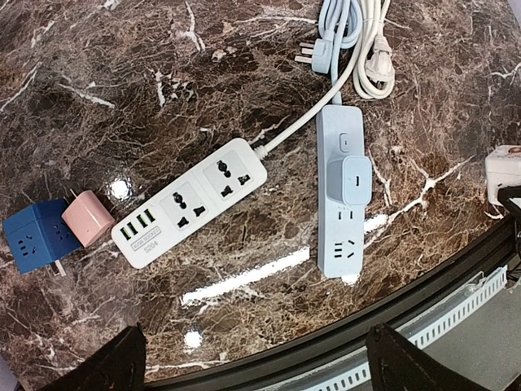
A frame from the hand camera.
need width of the white power strip near (223, 178)
Answer in a sentence. -> From the image, the width of the white power strip near (223, 178) is estimated at 48 mm.
What's the camera depth reading for the white power strip near (223, 178)? Answer in a sentence. -> The distance from the camera to the white power strip near (223, 178) comes out to 249 mm.
